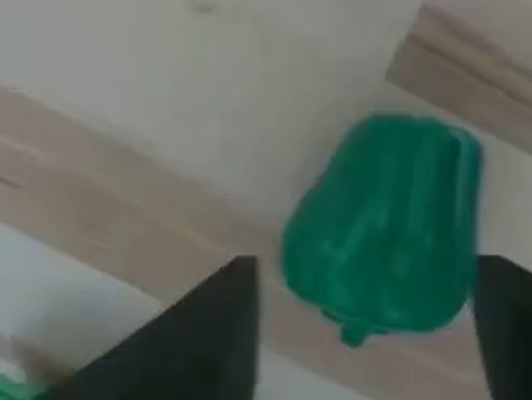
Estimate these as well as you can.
- Across, is the dark green pepper near x=384, y=227 bigger than 6 cm? (yes/no)
- No
- Where along the depth axis is the dark green pepper near x=384, y=227, counting from the camera? Reply in plain English.
- Its depth is about 14.6 cm.
